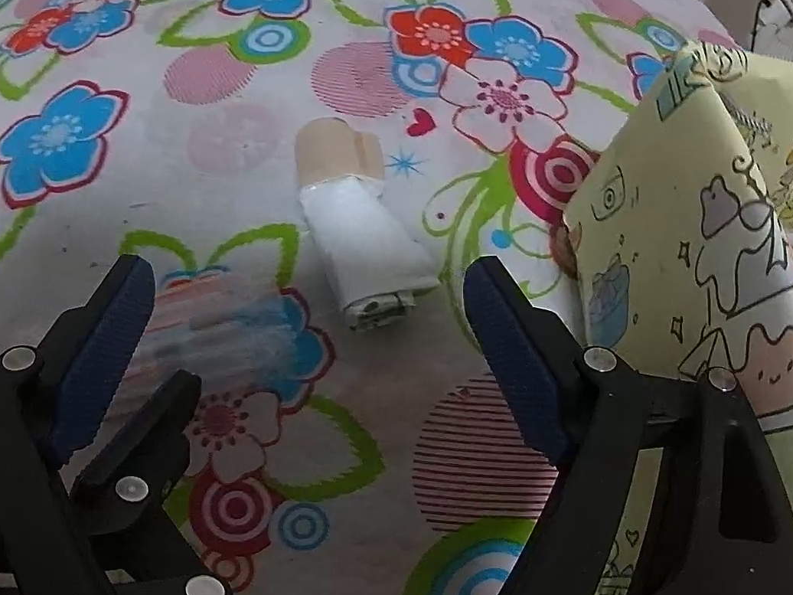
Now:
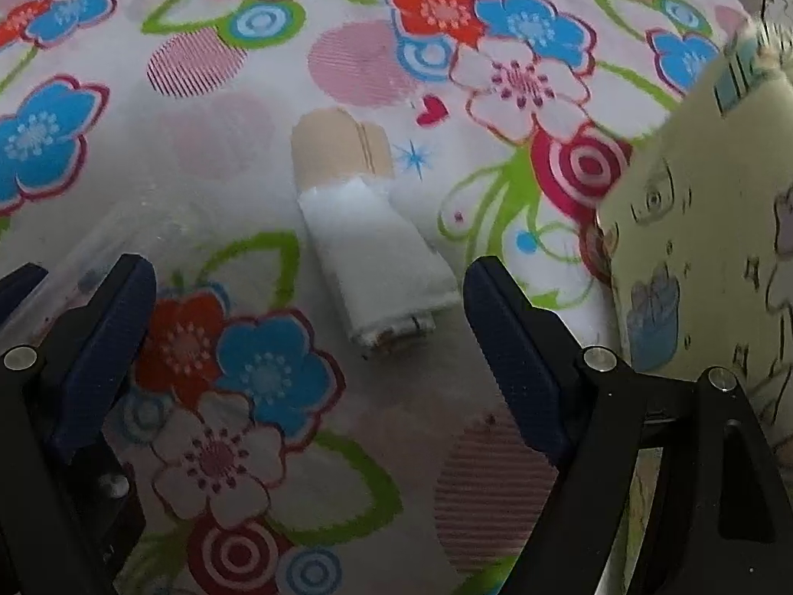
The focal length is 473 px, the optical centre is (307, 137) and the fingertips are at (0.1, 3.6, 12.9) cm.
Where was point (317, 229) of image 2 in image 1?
[316, 222]
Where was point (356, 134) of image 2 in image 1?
[353, 141]
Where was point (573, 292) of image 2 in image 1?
[543, 283]
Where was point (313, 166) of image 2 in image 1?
[313, 168]
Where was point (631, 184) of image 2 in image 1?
[591, 186]
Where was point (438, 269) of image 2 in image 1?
[420, 257]
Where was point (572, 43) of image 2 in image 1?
[554, 64]
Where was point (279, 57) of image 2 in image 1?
[285, 72]
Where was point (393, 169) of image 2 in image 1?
[384, 173]
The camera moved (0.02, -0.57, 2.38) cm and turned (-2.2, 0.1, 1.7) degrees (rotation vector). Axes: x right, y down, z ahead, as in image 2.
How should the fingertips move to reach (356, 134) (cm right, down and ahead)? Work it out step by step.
Same point in image 1: (353, 141)
Lens distortion: small
Without the rotation = (353, 141) rotated by (2.2, -0.1, -1.7) degrees = (352, 121)
Shift in y = 121 - 134 = -13 px
Pixels from centre = 121 - 137 = -16 px
Depth = (focal length × move down - pixels from centre × move ahead) / shift = (473 × (-0.57) - (-16) × 2.38) / (-13) = (-269.61 - (-38.08)) / (-13) = -231.53 / (-13) = 17.8 cm
Right of the camera = (x - centre x) × depth / focal length = (356 - 307) × 17.8 / 473 = 1.8 cm
Down from the camera = (y - centre y) × depth / focal length = (134 - 137) × 17.8 / 473 = -0.1 cm
From the fingertips = (right, down, depth) - fingertips = (1.8, -0.1, 17.8) - (0.1, 3.6, 12.9) = (1.7, -3.7, 4.9) cm
Is that point where the fingertips would close? no
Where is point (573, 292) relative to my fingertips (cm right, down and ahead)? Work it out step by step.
Same point in image 1: (543, 283)
Lens distortion: too large to triangulate
Estimated depth ≈ 13.6 cm
Right of the camera ≈ 9.0 cm
Down from the camera ≈ 5.2 cm
From the fingertips = (right, down, depth) - fingertips = (9.0, 5.2, 13.6) - (0.1, 3.6, 12.9) = (8.9, 1.6, 0.7) cm
Is that point where the fingertips would close? no
